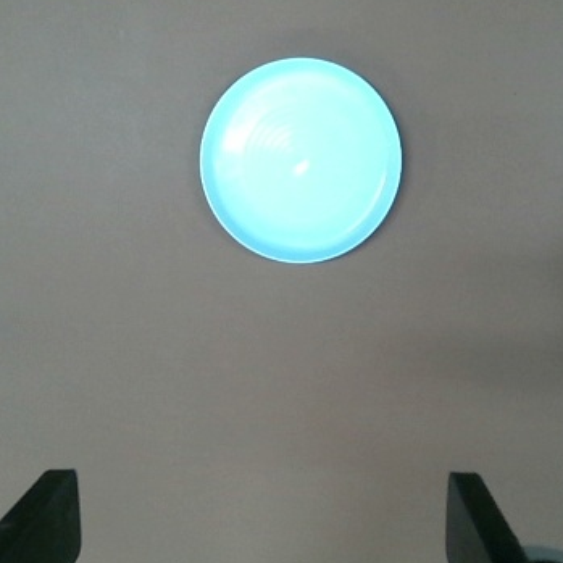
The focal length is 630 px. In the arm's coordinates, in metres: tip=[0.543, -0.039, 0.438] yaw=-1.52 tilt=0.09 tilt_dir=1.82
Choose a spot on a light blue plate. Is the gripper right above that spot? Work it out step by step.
Light blue plate: at (300, 158)
Going straight down, the gripper lands at: (334, 285)
Gap right in the picture ≈ -0.029 m
Gap up in the picture ≈ 0.121 m
Picture right, in the arm's axes = (cos(yaw), sin(yaw)) = (cos(-1.52), sin(-1.52)) = (0.051, -0.999)
Picture up, in the arm's axes = (-sin(yaw), cos(yaw)) = (0.999, 0.051)
Move = gap right * picture right + gap up * picture up = -0.029 * (0.051, -0.999) + 0.121 * (0.999, 0.051) = (0.119, 0.035) m
New position = tip + move = (0.543, -0.039) + (0.119, 0.035) = (0.662, -0.004) m
Distance to move = sqrt(0.119^2 + 0.035^2) = 0.124 m
Lined up (within 0.02 m)? 0.124 >= 0.02, so no
